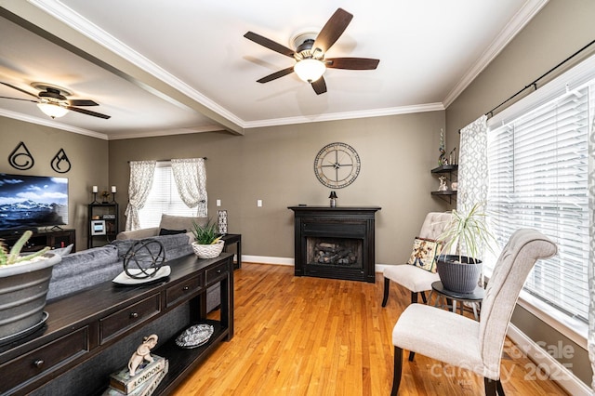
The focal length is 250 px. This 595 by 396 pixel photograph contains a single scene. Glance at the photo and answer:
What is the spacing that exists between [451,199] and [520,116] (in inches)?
68.2

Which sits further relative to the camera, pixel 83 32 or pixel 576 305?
pixel 83 32

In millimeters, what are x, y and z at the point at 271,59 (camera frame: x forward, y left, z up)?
(2590, 268, 1447)

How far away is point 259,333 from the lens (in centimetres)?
227

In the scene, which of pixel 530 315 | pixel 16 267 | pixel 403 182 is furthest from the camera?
pixel 403 182

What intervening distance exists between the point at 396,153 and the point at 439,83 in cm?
116

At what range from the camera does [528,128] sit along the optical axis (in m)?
2.02

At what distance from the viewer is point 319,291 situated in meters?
3.29

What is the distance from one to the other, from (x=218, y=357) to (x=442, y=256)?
196 cm

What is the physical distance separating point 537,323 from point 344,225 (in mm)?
2250

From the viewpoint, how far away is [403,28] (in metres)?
2.13

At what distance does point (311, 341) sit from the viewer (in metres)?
2.13

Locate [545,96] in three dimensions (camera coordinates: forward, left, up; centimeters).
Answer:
(173, -173, 71)

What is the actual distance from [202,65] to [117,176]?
13.8 feet

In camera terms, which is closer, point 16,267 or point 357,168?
point 16,267

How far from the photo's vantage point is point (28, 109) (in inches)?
154

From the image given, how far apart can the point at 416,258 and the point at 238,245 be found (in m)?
2.89

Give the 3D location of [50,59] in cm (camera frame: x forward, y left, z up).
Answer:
(254, 253, 143)

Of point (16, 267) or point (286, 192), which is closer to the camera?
point (16, 267)

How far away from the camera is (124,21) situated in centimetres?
203

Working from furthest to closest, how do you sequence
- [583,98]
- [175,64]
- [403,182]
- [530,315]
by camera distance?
[403,182]
[175,64]
[530,315]
[583,98]

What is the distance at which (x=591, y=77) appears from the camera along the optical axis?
4.65 ft

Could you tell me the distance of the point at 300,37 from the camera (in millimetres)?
2213
